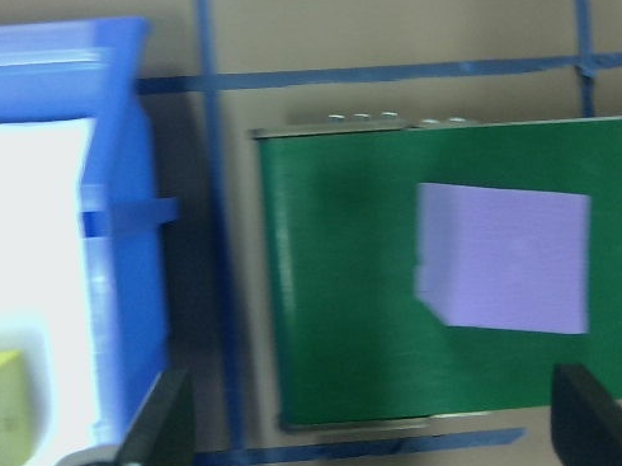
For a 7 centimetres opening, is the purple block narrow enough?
No

